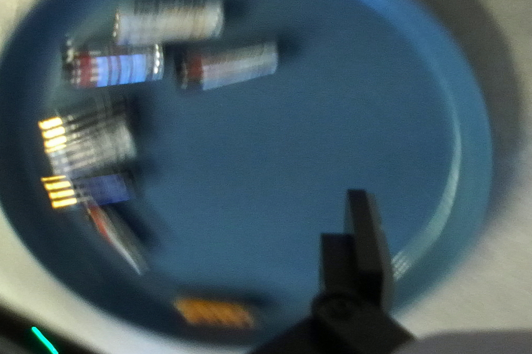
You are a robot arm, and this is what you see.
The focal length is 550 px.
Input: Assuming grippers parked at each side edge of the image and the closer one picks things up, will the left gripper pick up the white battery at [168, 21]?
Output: yes
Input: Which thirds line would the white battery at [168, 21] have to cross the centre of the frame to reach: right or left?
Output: right
